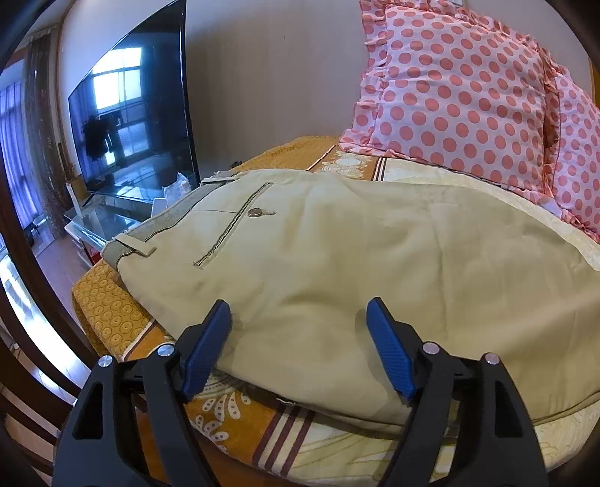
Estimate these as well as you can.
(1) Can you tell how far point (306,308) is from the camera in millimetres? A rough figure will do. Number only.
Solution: 113
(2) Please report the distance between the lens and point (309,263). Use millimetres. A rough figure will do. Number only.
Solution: 138
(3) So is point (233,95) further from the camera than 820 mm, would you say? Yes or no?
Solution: no
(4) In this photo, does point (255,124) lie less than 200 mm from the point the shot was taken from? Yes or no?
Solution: no
